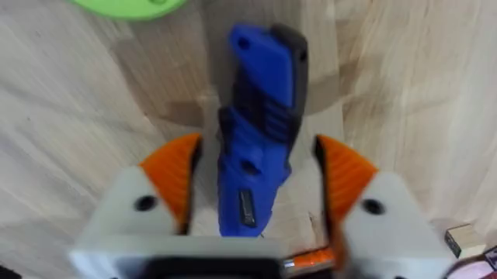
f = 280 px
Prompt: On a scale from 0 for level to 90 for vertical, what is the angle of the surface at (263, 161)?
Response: 15 deg.

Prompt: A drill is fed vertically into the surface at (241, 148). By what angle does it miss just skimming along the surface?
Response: 51 deg.

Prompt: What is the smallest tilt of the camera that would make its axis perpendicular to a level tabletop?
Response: 42 deg.

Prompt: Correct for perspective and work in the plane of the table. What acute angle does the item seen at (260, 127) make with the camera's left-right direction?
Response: 83 deg.

